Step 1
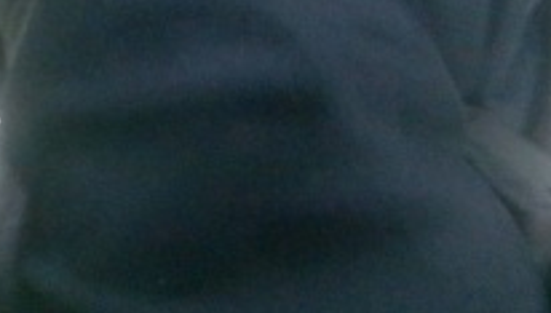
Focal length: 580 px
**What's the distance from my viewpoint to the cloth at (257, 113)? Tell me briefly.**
Estimated at 70 millimeters.

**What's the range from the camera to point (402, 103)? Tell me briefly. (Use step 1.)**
That's 76 millimeters.

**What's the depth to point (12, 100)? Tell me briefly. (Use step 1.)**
It's roughly 76 millimeters from the lens.

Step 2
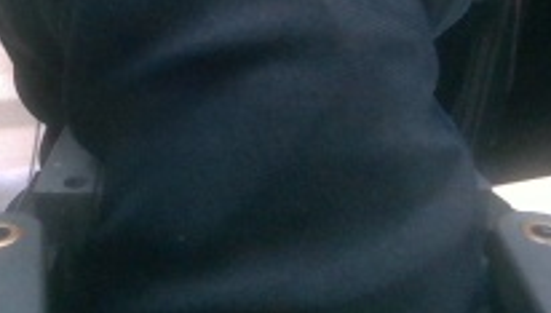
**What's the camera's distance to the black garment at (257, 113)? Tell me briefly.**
Maybe 70 millimeters.

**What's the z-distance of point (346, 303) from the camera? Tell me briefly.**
Looks like 68 millimeters.

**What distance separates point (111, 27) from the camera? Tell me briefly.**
Looks like 74 millimeters.

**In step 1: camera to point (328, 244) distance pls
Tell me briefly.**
About 72 millimeters.

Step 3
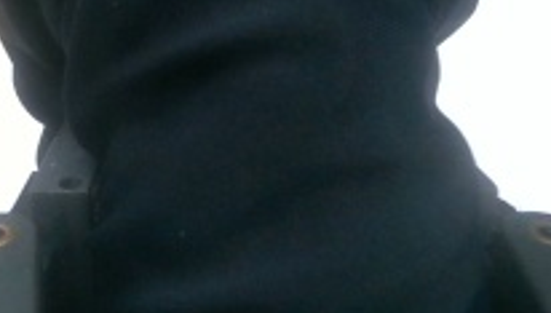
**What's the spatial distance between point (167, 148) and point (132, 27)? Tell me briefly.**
Somewhere around 17 millimeters.

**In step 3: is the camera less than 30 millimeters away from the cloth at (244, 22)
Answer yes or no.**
no

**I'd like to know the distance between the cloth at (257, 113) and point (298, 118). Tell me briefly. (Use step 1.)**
Around 5 millimeters.

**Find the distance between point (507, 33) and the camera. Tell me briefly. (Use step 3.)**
That's 415 millimeters.

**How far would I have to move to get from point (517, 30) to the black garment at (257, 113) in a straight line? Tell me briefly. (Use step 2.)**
approx 1575 millimeters

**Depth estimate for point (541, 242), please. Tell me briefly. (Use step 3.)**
Looks like 77 millimeters.

